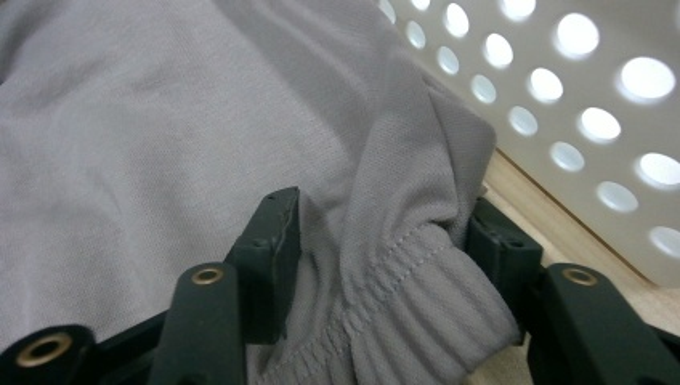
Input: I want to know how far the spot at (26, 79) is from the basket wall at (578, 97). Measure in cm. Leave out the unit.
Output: 19.0
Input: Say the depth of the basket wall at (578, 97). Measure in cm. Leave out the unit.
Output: 7.9
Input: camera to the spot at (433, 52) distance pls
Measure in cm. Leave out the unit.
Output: 11.1
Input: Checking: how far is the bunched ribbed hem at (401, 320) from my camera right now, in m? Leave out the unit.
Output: 0.068
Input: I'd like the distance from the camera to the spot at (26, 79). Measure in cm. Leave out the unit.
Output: 13.8
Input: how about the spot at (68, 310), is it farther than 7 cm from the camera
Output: Yes.
